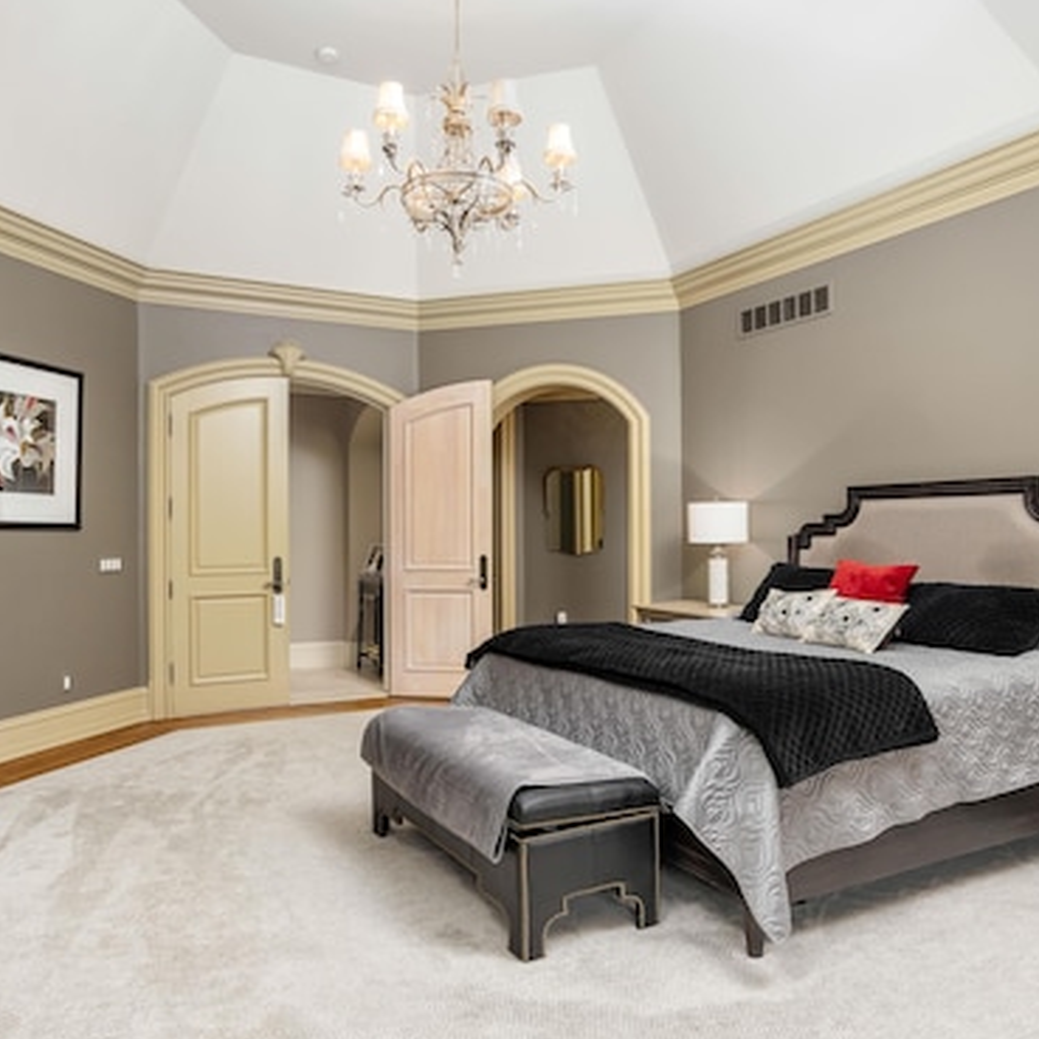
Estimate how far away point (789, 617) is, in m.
4.207
